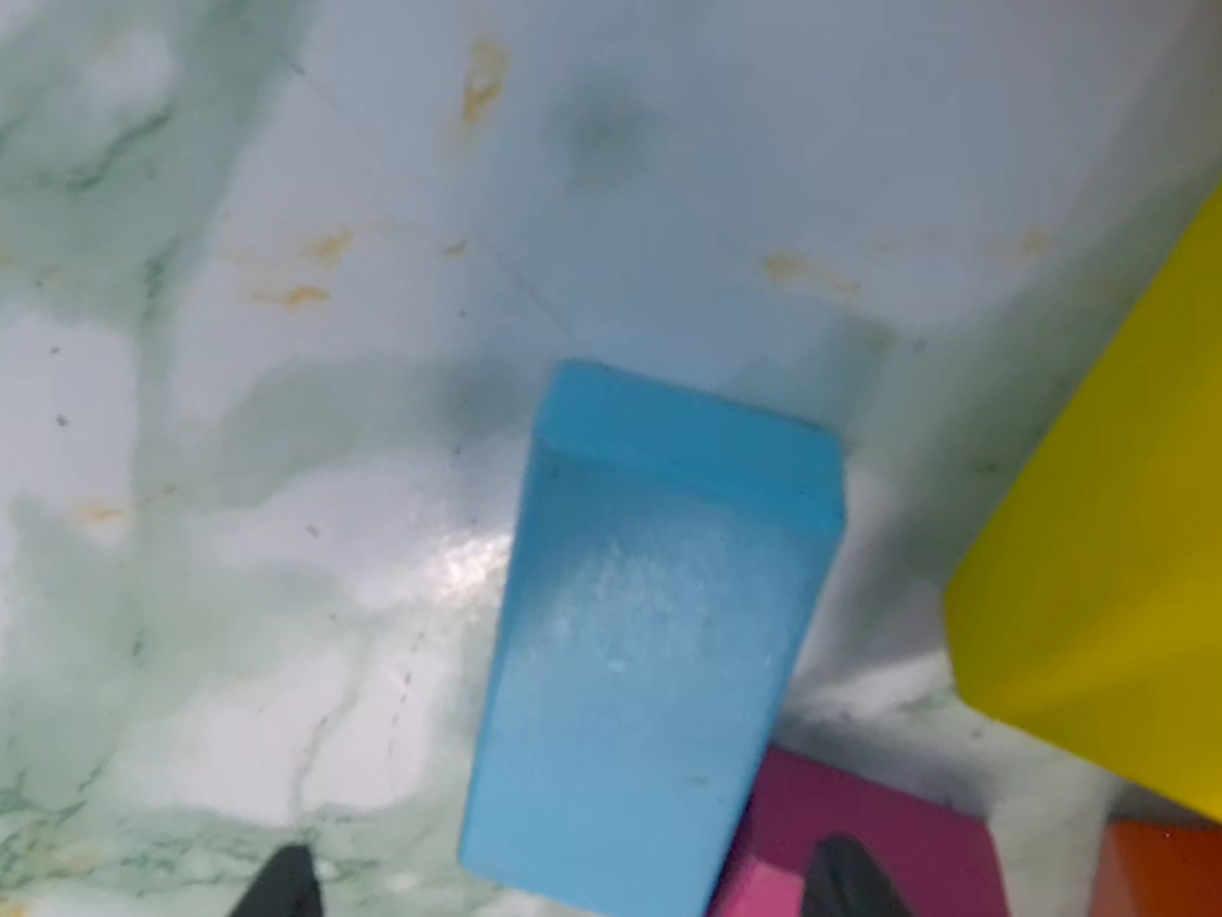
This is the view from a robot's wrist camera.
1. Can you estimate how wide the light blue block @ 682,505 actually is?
1.1 in
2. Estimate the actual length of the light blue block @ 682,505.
2.2 in
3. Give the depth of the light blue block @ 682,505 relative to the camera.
3.4 in
